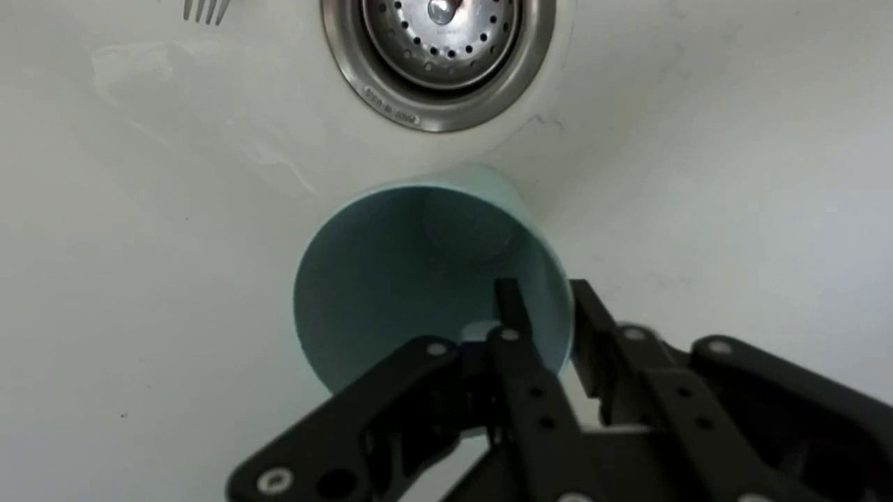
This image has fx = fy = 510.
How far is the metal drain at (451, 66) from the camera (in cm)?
26.9
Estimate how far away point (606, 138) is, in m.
0.270
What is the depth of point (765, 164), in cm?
26.2
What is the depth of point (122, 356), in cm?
31.7
